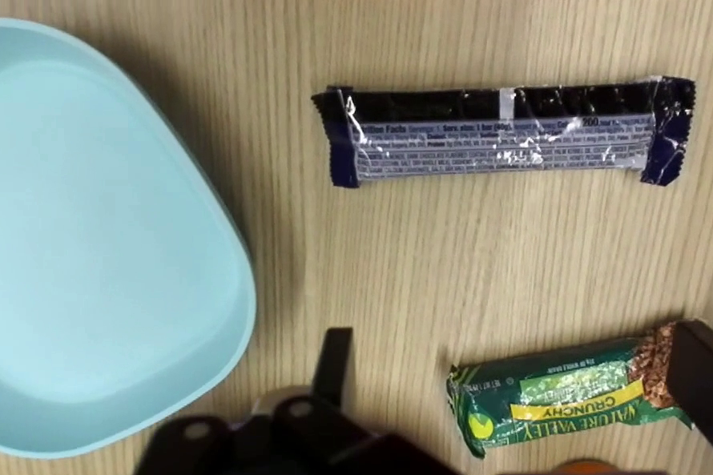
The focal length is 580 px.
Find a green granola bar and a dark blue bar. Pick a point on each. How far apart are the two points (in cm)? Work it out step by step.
Green granola bar: pixel (565, 392), depth ≈ 29.1 cm
Dark blue bar: pixel (509, 133), depth ≈ 25.1 cm
Difference across the image ≈ 12.4 cm
Depth difference = 29.1 - 25.1 = 4.0 cm
Distance = √(difference across the image² + depth difference²) = √(12.4² + 4.0²) = 13.0 cm
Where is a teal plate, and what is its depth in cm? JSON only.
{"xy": [64, 232], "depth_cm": 28.8}
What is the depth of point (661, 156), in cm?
25.6
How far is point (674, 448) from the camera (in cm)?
33.2
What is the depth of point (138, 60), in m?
0.261
